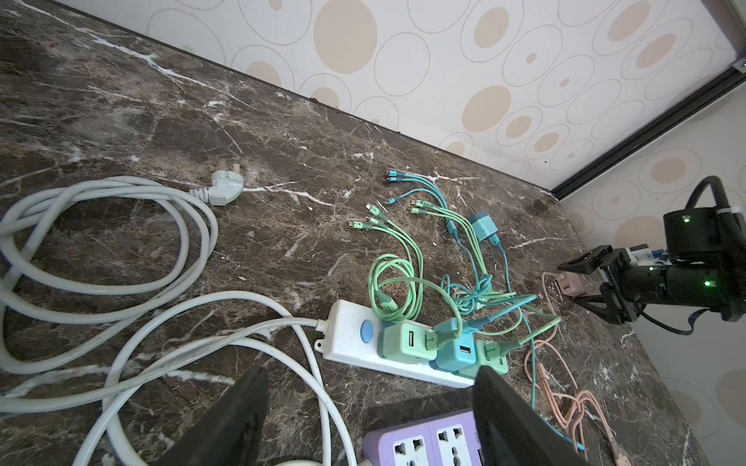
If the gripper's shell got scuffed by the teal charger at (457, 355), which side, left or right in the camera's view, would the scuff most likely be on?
right

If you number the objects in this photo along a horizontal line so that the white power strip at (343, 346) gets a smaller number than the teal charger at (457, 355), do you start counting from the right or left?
left

